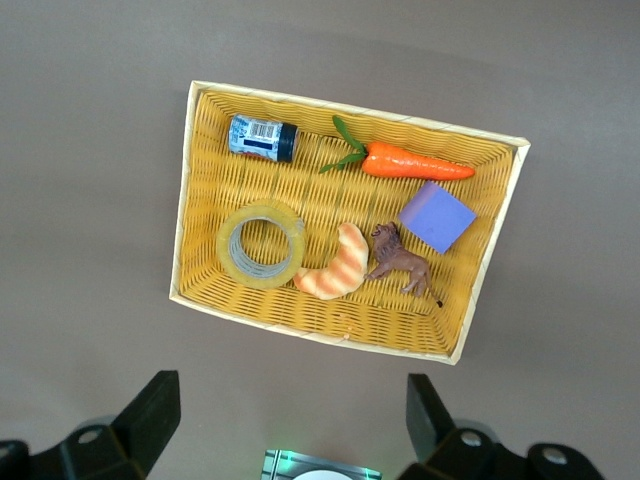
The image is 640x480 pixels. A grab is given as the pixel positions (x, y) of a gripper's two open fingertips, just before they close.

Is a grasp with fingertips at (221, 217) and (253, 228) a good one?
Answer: Yes

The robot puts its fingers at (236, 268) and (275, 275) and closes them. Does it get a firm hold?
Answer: No

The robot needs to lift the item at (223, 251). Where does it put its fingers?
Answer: [[225, 210], [250, 231]]

